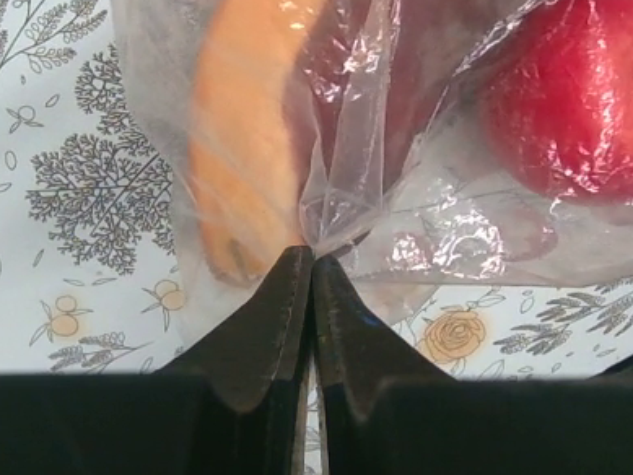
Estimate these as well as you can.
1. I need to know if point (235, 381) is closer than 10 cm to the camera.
yep
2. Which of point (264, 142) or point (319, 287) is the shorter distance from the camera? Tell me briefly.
Point (319, 287), it seems.
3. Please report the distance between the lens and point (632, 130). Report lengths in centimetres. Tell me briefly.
Approximately 18.0 cm.
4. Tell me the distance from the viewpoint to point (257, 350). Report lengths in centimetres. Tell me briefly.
Roughly 8.7 cm from the viewpoint.
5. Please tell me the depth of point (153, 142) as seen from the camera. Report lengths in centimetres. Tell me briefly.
Looks like 23.2 cm.
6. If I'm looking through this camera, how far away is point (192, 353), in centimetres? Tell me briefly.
About 8.8 cm from the camera.
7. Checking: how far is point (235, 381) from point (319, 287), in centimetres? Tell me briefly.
4.3 cm
